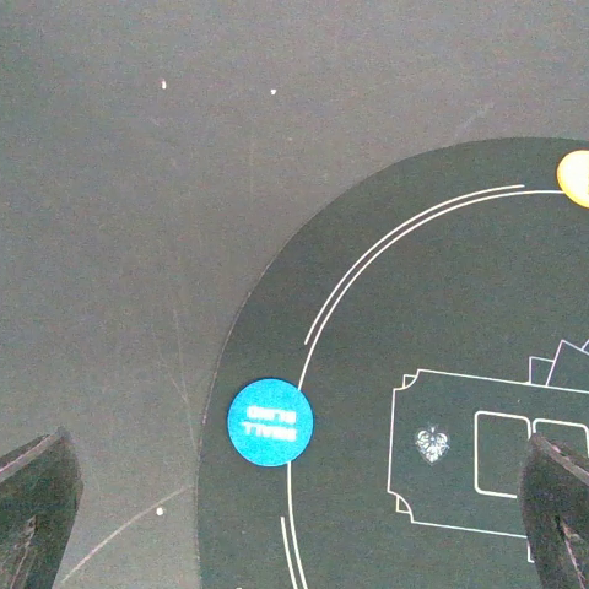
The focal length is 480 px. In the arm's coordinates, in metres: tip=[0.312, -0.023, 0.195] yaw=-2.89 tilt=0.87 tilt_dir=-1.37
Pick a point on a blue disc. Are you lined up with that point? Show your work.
Blue disc: pixel (269, 416)
Where the gripper would land if it went straight down: (282, 496)
Error right in the picture: about -0.009 m
Error up in the picture: about 0.043 m
Picture right, in the arm's axes = (cos(yaw), sin(yaw)) = (cos(-2.89), sin(-2.89)) = (-0.969, -0.249)
Picture up, in the arm's axes = (-sin(yaw), cos(yaw)) = (0.249, -0.969)
Move = error right * picture right + error up * picture up = -0.009 * (-0.969, -0.249) + 0.043 * (0.249, -0.969) = (0.019, -0.039) m
Target = tip + move = (0.312, -0.023) + (0.019, -0.039) = (0.331, -0.062) m
Distance to move = sqrt(0.019^2 + (-0.039)^2) = 0.043 m
Lined up (within 0.02 m)? 0.043 >= 0.02, so no
